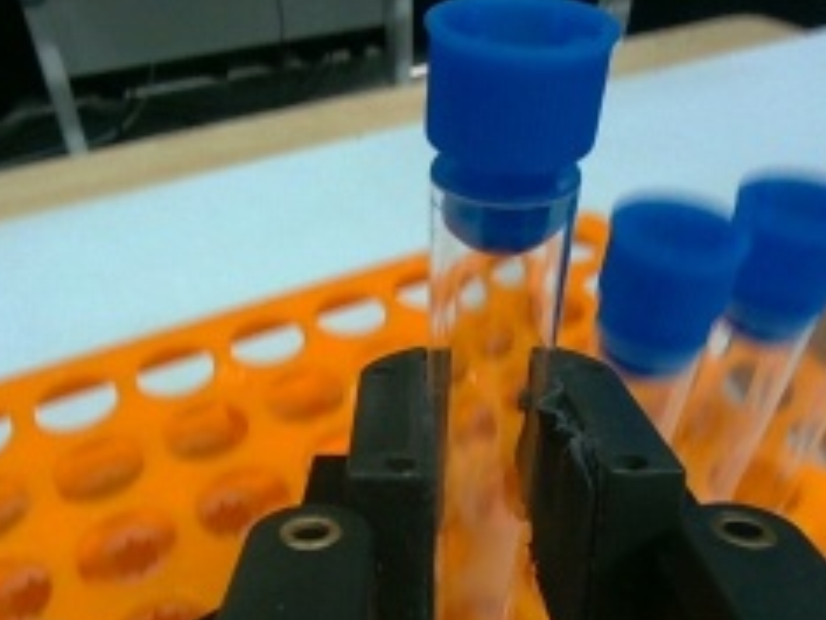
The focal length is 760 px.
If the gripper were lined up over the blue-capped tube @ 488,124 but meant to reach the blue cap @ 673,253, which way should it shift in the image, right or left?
right

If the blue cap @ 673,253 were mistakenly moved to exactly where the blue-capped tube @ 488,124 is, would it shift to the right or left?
left

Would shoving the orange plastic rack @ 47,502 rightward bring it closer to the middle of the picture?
yes

